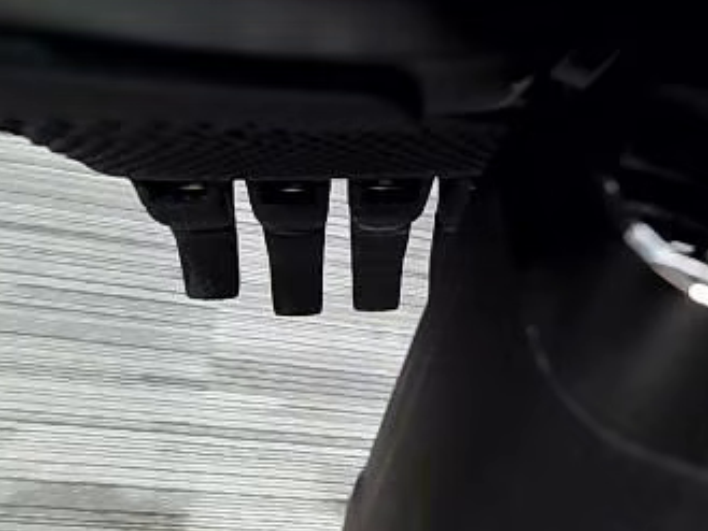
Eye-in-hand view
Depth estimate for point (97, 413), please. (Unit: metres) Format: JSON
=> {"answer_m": 0.601}
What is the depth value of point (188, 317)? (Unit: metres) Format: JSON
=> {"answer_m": 0.649}
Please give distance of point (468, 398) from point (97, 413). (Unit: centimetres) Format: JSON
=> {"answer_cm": 59.8}
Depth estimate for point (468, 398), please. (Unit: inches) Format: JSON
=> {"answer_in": 2.7}
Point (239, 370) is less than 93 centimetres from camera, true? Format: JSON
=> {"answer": true}
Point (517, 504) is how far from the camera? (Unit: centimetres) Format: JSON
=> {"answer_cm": 6.6}
